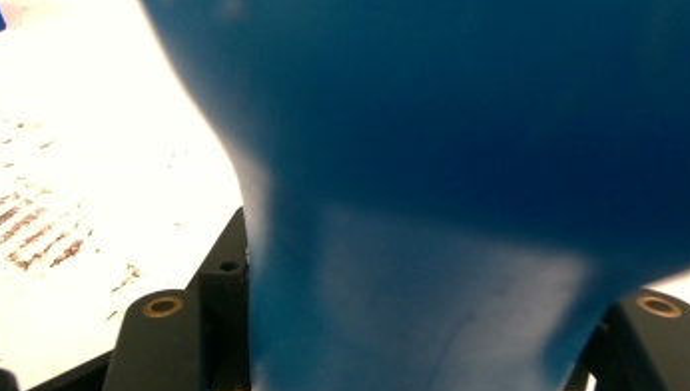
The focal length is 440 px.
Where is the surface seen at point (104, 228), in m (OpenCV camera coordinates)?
(-0.114, 0.016, 0.203)

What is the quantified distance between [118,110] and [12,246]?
11.9cm

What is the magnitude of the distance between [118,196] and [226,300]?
17.1 cm

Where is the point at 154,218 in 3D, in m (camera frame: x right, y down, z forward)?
(-0.093, 0.011, 0.209)

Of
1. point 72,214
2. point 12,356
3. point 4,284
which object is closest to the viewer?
point 12,356

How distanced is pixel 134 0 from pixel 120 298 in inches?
15.11

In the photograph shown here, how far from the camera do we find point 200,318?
7.0 centimetres

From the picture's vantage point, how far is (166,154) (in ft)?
0.82

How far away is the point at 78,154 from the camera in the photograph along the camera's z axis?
0.24m

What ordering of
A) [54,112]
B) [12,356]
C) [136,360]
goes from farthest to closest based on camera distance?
[54,112] > [12,356] > [136,360]

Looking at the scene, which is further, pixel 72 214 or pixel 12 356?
pixel 72 214

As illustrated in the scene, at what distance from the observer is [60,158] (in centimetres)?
24.1

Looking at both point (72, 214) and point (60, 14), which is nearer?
point (72, 214)

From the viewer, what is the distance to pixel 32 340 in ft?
0.52

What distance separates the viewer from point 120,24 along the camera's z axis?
394 mm

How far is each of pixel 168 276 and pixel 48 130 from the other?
150mm

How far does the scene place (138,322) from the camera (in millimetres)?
68

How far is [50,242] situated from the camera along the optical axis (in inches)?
7.64

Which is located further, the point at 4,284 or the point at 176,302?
the point at 4,284

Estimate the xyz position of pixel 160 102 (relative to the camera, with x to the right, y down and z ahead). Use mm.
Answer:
(-124, -62, 291)

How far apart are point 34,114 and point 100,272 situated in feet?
0.51

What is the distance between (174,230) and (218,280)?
0.14 meters

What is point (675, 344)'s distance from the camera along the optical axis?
6.4 centimetres
